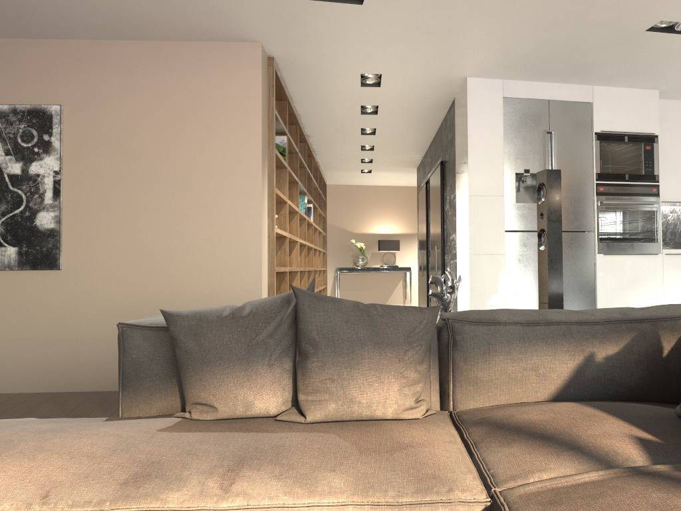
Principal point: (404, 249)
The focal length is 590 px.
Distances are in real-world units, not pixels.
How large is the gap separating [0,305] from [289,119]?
317 cm

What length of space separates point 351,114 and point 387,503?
18.0 ft

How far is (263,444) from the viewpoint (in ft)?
4.63

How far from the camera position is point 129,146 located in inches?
165

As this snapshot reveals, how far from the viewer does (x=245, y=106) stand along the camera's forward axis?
425cm

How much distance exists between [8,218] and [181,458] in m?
3.63

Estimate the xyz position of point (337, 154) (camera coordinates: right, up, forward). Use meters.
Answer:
(-0.97, 1.38, 8.44)

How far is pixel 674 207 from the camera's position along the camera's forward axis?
20.3 ft

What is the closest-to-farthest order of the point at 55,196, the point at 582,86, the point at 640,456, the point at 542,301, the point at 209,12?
the point at 640,456, the point at 542,301, the point at 209,12, the point at 55,196, the point at 582,86

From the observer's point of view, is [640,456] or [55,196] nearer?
[640,456]

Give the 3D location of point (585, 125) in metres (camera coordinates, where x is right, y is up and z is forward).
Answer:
(1.65, 1.13, 5.34)

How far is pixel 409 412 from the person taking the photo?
1696 mm

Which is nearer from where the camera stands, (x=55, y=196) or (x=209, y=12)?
(x=209, y=12)

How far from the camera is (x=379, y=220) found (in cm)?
1167

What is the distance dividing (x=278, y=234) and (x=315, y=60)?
4.87ft

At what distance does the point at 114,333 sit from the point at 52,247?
74 centimetres

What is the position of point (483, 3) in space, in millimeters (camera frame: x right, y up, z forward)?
(497, 1543, 3670)

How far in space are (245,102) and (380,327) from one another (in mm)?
3030

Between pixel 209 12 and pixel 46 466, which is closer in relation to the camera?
pixel 46 466

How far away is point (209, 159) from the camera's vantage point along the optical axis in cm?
422

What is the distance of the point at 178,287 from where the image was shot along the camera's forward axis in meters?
4.17

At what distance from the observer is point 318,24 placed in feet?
13.0

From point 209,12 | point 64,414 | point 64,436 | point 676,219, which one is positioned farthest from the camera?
point 676,219
